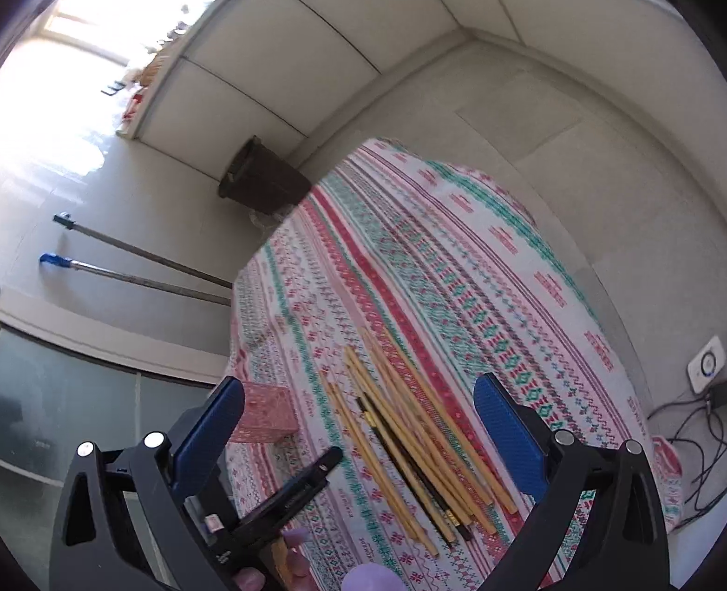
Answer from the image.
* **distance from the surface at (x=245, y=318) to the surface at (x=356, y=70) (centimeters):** 97.6
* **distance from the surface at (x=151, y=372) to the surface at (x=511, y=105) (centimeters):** 110.6
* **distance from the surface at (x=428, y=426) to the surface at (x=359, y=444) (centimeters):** 8.9
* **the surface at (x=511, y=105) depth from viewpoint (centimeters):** 58.6
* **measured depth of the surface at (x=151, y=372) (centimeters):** 46.2
